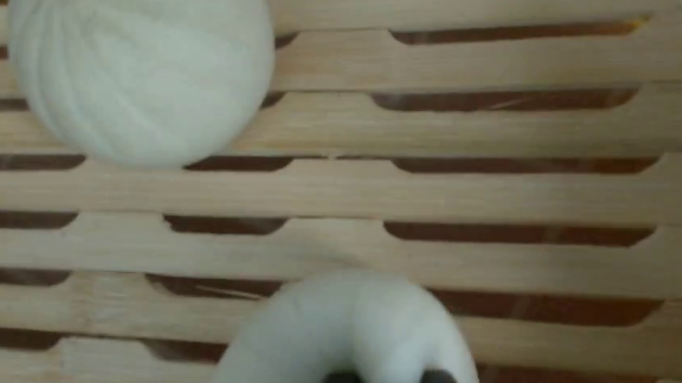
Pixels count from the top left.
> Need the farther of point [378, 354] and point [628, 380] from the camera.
Point [628, 380] sits farther back.
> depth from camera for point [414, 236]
Its depth is about 6 inches.
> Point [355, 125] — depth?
Approximately 6 inches.
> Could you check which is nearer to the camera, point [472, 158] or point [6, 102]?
Pretty sure it's point [472, 158].
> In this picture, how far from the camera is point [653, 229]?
That's 5 inches.
